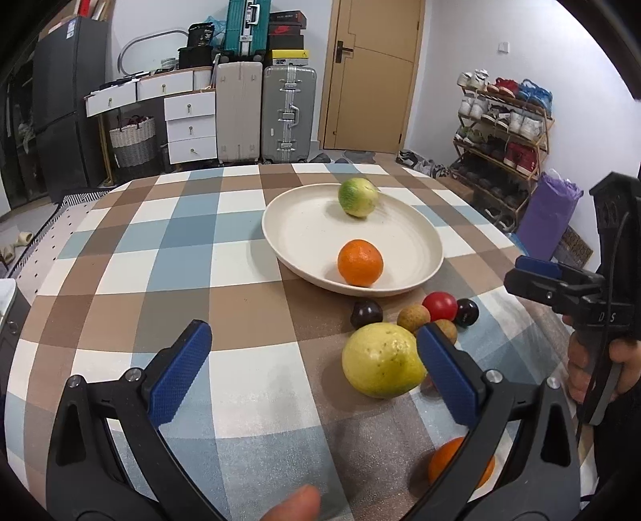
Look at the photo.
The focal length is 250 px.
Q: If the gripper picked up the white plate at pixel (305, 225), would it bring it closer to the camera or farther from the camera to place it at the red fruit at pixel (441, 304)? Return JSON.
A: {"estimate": "closer"}
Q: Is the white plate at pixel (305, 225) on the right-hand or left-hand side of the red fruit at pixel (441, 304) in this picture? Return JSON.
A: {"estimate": "left"}
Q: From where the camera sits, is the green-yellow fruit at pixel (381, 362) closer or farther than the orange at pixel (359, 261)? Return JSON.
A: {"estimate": "closer"}
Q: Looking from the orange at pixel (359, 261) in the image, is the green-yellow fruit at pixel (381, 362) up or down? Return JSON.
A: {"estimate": "down"}
